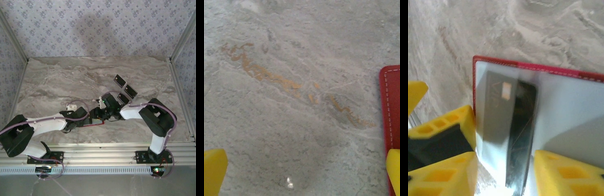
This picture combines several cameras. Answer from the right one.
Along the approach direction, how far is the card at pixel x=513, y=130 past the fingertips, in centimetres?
About 2.4 centimetres along the axis.
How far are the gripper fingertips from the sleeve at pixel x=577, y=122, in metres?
Around 0.045 metres, I'd say.
